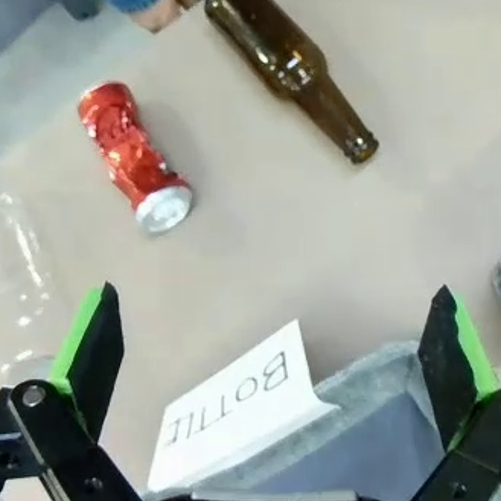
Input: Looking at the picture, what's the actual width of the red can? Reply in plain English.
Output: The estimated width of the red can is 4 cm.
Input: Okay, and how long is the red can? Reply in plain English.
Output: Based on the photo, the length of the red can is estimated at 14 cm.
